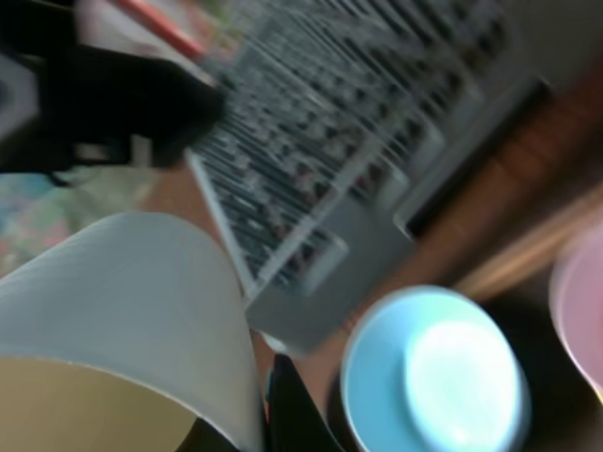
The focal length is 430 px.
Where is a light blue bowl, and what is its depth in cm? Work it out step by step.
Pixel: (420, 306)
Opposite edges: (341, 381), (525, 381)
Size in pixels = 525 - 341 = 184 px
Actual size ≈ 11.9 cm
Depth = focal length · actual size / size in pixels = 430 · 11.9 / 184 = 27.8 cm
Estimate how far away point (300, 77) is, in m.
0.596
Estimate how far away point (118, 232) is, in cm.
11.8
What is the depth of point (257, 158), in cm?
59.9
